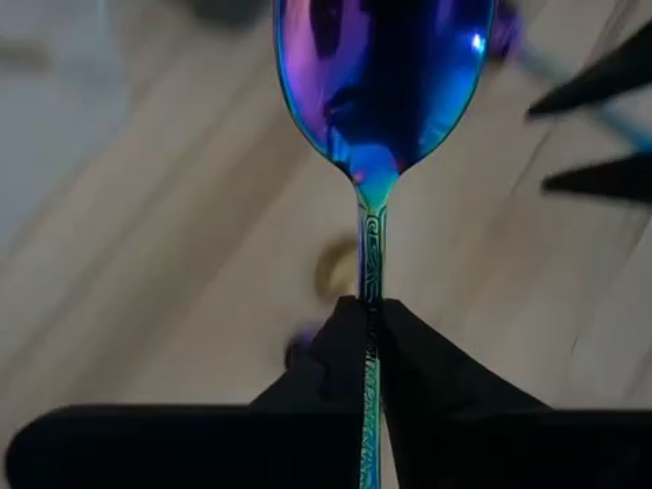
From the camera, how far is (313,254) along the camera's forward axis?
0.24 m

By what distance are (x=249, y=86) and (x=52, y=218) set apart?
0.402 ft

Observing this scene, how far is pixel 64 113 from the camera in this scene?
0.23 m

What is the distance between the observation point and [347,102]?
3.96 inches

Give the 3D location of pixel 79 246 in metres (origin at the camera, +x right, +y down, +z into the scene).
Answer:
(-0.123, 0.001, 0.222)

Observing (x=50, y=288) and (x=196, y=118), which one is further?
(x=196, y=118)

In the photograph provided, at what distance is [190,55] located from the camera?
0.24 m

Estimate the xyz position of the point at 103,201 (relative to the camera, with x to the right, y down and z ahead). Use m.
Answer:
(-0.113, -0.022, 0.226)

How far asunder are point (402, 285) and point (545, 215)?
105 millimetres

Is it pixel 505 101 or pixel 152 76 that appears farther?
pixel 505 101

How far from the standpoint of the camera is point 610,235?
0.28m

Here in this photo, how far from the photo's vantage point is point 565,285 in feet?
0.89

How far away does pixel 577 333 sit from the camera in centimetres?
26.8

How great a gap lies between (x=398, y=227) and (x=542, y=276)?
0.320 ft

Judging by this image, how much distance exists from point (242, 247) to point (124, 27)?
0.13 m

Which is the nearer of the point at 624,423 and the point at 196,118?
the point at 624,423

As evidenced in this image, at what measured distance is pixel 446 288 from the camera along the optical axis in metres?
0.26
